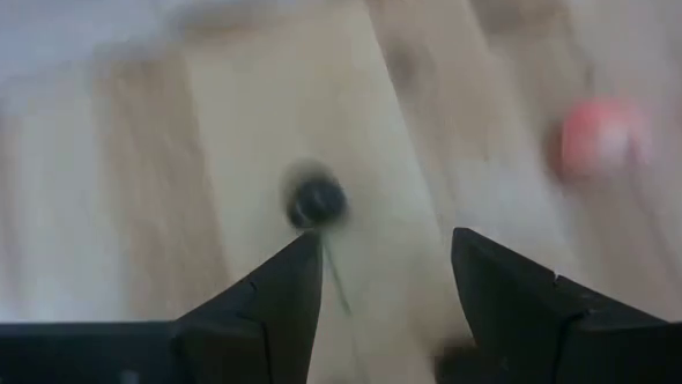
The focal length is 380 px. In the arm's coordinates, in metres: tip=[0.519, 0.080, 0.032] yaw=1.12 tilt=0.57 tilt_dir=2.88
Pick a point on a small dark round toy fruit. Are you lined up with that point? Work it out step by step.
Small dark round toy fruit: pixel (317, 202)
Where the gripper would land: (390, 244)
Gap right in the picture ≈ -0.026 m
Gap up in the picture ≈ 0.014 m
Picture right, in the arm's axes = (cos(yaw), sin(yaw)) = (cos(1.12), sin(1.12)) = (0.436, 0.900)
Picture up, in the arm's axes = (-sin(yaw), cos(yaw)) = (-0.900, 0.436)
Move = gap right × picture right + gap up × picture up = -0.026 × (0.436, 0.900) + 0.014 × (-0.900, 0.436) = (-0.024, -0.017) m
Goal = tip + move = (0.519, 0.080) + (-0.024, -0.017) = (0.495, 0.063) m
Distance to move = √((-0.024)² + (-0.017)²) = 0.029 m
Lined up (within 0.02 m)? 0.029 ≥ 0.02, so no
